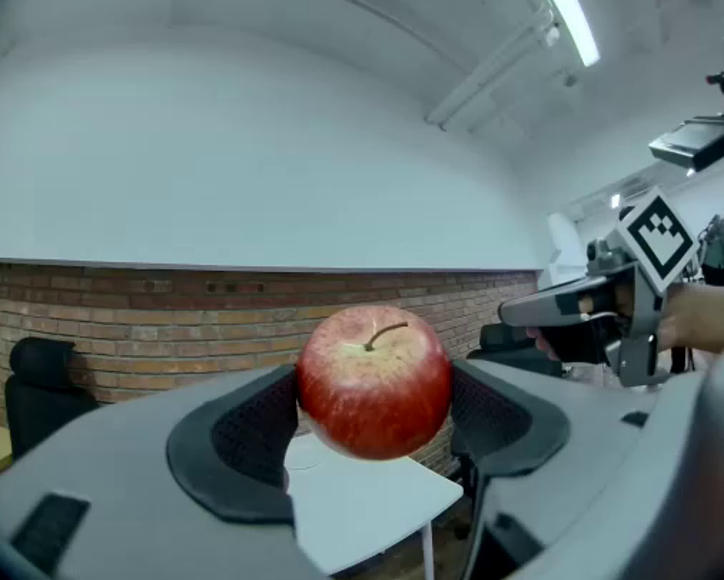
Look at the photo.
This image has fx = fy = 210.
Where along the depth axis is point (291, 128), counting from the camera? In millimetres, please. No need to be exact.
859
How much distance separates the camera from point (369, 282)? In millimetres, please. No need to be exact.
1094
What distance is there between point (419, 214) and point (291, 128)? In millimetres, please. No need to be exact.
851
What's the straight distance from point (369, 282) over to point (342, 93)? In millimetres, please. No need to be exact.
1278
Which of the two, point (342, 93) or point (521, 267), is further from the camera?
point (521, 267)
